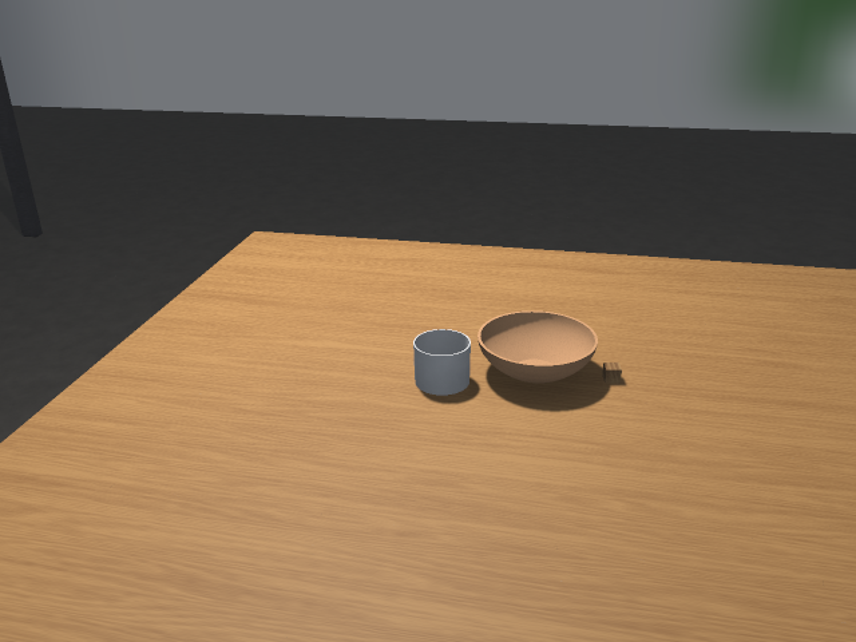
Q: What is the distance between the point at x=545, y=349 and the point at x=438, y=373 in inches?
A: around 6 inches
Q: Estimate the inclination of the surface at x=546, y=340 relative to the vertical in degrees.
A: around 48 degrees
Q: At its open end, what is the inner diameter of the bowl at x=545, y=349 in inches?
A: around 5 inches
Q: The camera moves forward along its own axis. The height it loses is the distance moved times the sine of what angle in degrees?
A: around 26 degrees
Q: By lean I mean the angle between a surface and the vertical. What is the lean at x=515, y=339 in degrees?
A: around 47 degrees
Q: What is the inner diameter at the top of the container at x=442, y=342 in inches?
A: around 2 inches
